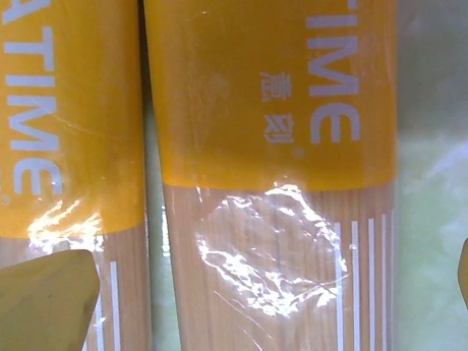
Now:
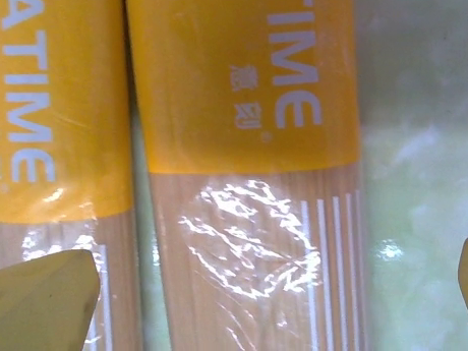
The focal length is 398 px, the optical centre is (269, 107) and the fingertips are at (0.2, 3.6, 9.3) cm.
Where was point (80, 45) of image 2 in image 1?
[91, 43]
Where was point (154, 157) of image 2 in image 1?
[170, 168]
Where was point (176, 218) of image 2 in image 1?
[194, 234]
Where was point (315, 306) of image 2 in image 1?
[344, 333]
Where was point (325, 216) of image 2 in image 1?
[358, 238]
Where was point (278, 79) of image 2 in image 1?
[314, 90]
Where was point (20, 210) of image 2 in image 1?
[23, 224]
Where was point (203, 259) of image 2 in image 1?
[223, 280]
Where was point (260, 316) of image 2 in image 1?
[283, 341]
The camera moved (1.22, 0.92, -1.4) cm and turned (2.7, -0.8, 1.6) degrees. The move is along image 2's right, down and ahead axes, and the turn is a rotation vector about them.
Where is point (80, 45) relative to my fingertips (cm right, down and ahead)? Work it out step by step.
Same point in image 1: (91, 43)
Lens distortion: small
Corrected for the turn = (91, 43) rotated by (-2.7, 0.8, -1.6) degrees = (97, 67)
Parallax in y = 67 - 45 = 22 px
Pixels from centre = 67 - 107 = -40 px
Depth = (focal length * move down - pixels from centre * move ahead) / parallax = (398 * 0.92 - (-40) * (-1.4)) / 22 = (366.16 - 56) / 22 = 310.16 / 22 = 14.1 cm
Right of the camera = (x - centre x) * depth / focal length = (80 - 269) * 14.1 / 398 = -6.7 cm
Down from the camera = (y - centre y) * depth / focal length = (45 - 107) * 14.1 / 398 = -2.2 cm
Offset = (right, down, depth) - fingertips = (-6.7, -2.2, 14.1) - (0.2, 3.6, 9.3) = (-6.9, -5.8, 4.8) cm
Between the fingers? no
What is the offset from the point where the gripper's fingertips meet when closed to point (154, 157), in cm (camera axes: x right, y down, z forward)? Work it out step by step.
Same point in image 1: (170, 168)
Lens distortion: small
Corrected for the turn = (170, 168) rotated by (-2.7, 0.8, -1.6) degrees = (177, 190)
Parallax in y = 190 - 157 = 33 px
Pixels from centre = 190 - 107 = 83 px
Depth = (focal length * move down - pixels from centre * move ahead) / parallax = (398 * 0.92 - 83 * (-1.4)) / 33 = (366.16 - (-116.2)) / 33 = 482.36 / 33 = 14.6 cm
Right of the camera = (x - centre x) * depth / focal length = (154 - 269) * 14.6 / 398 = -4.2 cm
Down from the camera = (y - centre y) * depth / focal length = (157 - 107) * 14.6 / 398 = 1.8 cm
Offset = (right, down, depth) - fingertips = (-4.2, 1.8, 14.6) - (0.2, 3.6, 9.3) = (-4.4, -1.8, 5.3) cm
Between the fingers? no
